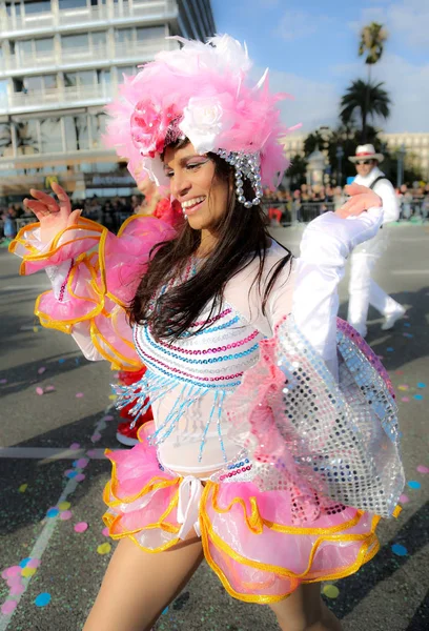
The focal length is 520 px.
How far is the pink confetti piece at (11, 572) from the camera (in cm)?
224.4
